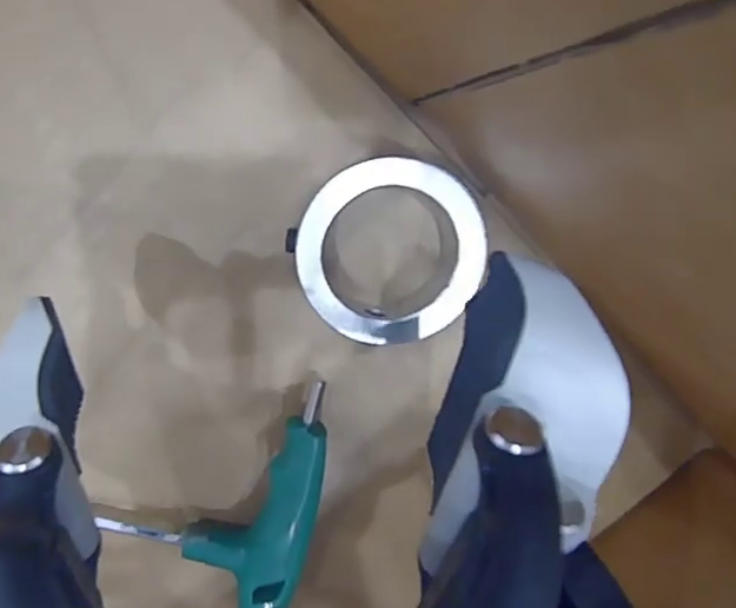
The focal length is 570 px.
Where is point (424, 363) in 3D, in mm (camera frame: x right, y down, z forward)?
(16, 18, 177)

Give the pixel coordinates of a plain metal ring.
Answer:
[389, 263]

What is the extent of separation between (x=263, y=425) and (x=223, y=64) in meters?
0.11

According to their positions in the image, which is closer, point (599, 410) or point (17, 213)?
point (599, 410)

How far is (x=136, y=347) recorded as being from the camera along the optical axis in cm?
16.2

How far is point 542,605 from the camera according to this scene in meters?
0.07

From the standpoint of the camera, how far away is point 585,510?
8.5 centimetres

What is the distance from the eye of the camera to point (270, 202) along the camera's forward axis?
0.518 ft

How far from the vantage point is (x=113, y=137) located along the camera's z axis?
146mm

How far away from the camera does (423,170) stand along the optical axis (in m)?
0.15

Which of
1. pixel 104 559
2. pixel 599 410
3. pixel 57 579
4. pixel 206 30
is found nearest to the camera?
pixel 57 579

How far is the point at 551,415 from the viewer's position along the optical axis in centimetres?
9.0

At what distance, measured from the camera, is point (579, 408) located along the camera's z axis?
9.0 centimetres

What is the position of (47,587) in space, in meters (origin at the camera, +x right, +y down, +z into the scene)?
(-0.038, 0.034, 0.062)

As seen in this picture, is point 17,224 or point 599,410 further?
point 17,224

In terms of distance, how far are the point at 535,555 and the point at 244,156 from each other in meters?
0.12

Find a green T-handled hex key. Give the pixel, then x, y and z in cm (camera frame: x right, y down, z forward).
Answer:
(277, 537), at (-2.8, 7.1, 17.0)

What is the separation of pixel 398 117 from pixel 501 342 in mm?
86

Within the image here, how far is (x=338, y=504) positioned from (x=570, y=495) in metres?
0.12
